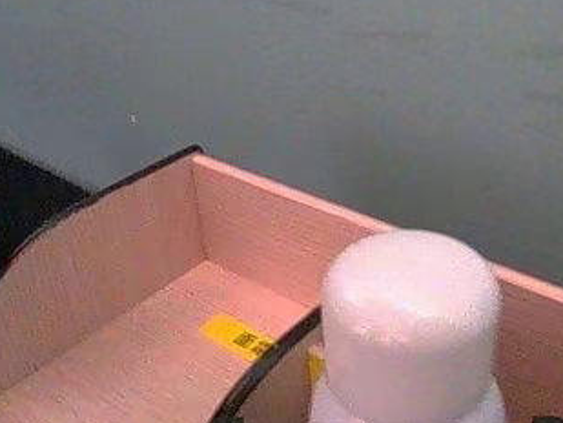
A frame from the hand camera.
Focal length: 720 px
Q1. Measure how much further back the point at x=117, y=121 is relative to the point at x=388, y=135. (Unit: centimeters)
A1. 17.1 centimetres

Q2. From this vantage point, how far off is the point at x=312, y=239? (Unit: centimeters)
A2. 27.9 centimetres

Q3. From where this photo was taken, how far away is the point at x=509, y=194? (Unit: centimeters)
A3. 31.3 centimetres

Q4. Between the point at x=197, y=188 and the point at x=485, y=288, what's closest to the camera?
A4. the point at x=485, y=288

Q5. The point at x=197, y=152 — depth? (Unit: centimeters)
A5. 31.6 centimetres

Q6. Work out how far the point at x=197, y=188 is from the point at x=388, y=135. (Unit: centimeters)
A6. 9.7 centimetres

